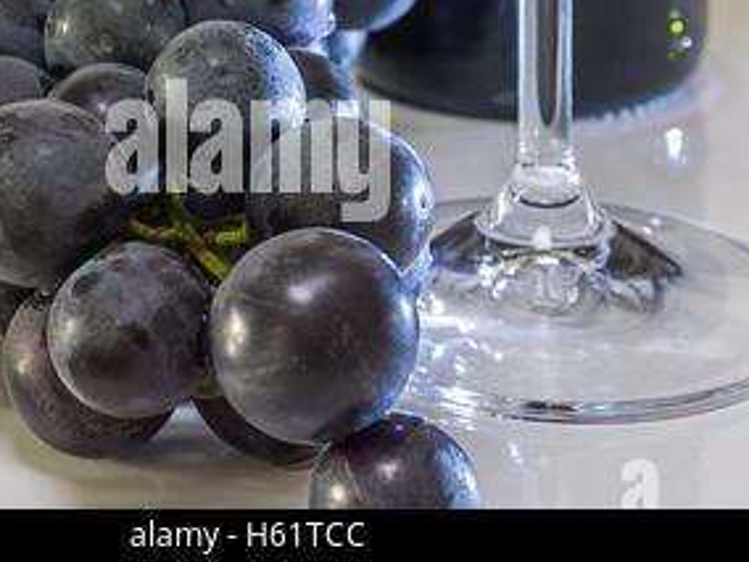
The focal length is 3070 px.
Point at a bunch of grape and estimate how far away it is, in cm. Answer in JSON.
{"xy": [188, 246], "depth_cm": 41.5}
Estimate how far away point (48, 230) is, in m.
0.406
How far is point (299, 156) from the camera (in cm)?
40.8
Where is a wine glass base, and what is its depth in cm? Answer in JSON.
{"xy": [605, 323], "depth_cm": 46.5}
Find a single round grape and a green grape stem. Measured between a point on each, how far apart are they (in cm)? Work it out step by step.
Single round grape: at (312, 336), depth: about 38.2 cm
Green grape stem: at (193, 236), depth: about 41.5 cm
Difference across the image: about 1.9 cm
Depth difference = 41.5 - 38.2 = 3.3 cm
Total distance = sqrt(difference across the image^2 + depth difference^2) = sqrt(1.9^2 + 3.3^2) = 3.8 cm
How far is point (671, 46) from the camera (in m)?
0.567
